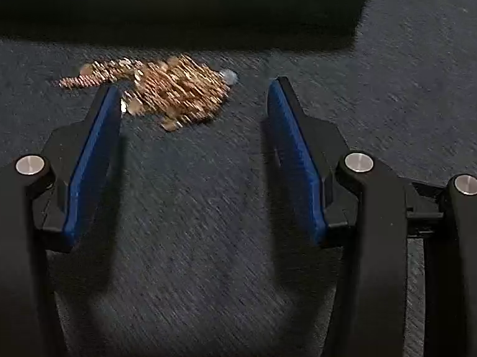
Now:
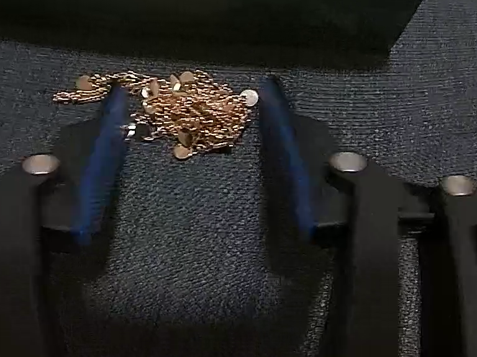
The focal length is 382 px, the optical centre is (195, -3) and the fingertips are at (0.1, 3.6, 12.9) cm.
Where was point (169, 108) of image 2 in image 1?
[156, 86]
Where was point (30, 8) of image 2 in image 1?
[39, 10]
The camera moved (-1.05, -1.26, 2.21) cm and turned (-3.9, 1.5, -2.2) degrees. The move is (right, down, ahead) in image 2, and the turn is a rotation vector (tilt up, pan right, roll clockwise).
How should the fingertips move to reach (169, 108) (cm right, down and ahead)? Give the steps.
In image 1: (156, 86)
Lens distortion: small
With the camera's turn undone = (156, 86) rotated by (3.9, -1.5, 2.2) degrees = (144, 57)
Disparity in y = 57 − 108 = -51 px
Pixels from centre = 57 − (-3) = 60 px
Depth = (focal length × move down − pixels from centre × move ahead) / disparity = (382 × (-1.26) − 60 × 2.21) / (-51) = (-481.32 − 132.6) / (-51) = -613.92 / (-51) = 12.0 cm
Right of the camera = (x − centre x) × depth / focal length = (169 − 195) × 12.0 / 382 = -0.8 cm
Down from the camera = (y − centre y) × depth / focal length = (108 − (-3)) × 12.0 / 382 = 3.5 cm
Offset = (right, down, depth) − fingertips = (-0.8, 3.5, 12.0) − (0.1, 3.6, 12.9) = (-0.9, -0.1, -0.9) cm
Between the fingers? yes
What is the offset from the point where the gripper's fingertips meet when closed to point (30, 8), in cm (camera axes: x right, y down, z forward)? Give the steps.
In image 1: (39, 10)
Lens distortion: large, but it has little effect on this depth
With the camera's turn undone = (39, 10) rotated by (3.9, -1.5, 2.2) degrees = (27, -22)
Disparity in y = -22 − 8 = -30 px
Pixels from centre = -22 − (-3) = -19 px
Depth = (focal length × move down − pixels from centre × move ahead) / disparity = (382 × (-1.26) − (-19) × 2.21) / (-30) = (-481.32 − (-41.99)) / (-30) = -439.33 / (-30) = 14.6 cm
Right of the camera ≈ -6.8 cm
Down from the camera ≈ 0.5 cm
Offset = (right, down, depth) − fingertips = (-6.8, 0.5, 14.6) − (0.1, 3.6, 12.9) = (-6.9, -3.1, 1.7) cm
Between the fingers? no
